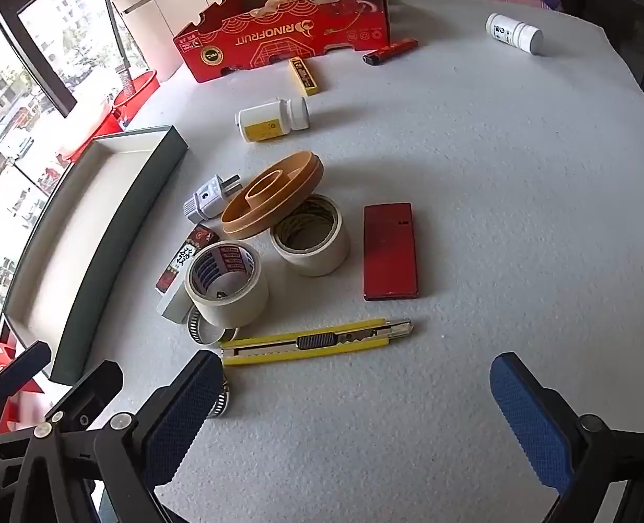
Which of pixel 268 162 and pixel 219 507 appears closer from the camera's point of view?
pixel 219 507

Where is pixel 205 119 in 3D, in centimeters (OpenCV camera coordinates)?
(-14.8, -17.3, 35.3)

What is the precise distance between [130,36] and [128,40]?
0.125 ft

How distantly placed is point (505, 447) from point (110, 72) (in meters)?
2.021

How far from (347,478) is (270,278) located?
14.4 centimetres

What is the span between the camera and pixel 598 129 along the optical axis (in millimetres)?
213

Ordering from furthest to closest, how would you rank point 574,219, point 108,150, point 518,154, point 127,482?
point 108,150, point 518,154, point 574,219, point 127,482

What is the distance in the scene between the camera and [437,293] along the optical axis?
0.634ft

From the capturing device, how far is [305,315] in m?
0.210

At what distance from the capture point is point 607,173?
19.3 cm

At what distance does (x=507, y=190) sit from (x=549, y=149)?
7.4 centimetres

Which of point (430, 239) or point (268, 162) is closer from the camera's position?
point (430, 239)

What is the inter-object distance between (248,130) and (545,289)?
276 mm

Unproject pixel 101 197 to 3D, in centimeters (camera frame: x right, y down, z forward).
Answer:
(-28.7, -8.1, 34.0)

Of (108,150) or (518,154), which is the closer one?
(518,154)

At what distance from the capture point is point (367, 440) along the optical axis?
16.5cm

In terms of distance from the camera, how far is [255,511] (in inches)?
6.22

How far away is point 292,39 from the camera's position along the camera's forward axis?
340 millimetres

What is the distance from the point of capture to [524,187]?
209mm

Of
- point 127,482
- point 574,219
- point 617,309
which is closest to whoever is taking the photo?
point 127,482

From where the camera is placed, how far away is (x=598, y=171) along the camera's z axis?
0.642 ft

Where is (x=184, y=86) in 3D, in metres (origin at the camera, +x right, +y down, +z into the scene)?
(-0.227, -0.275, 0.426)

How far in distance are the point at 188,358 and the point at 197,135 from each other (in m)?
0.254
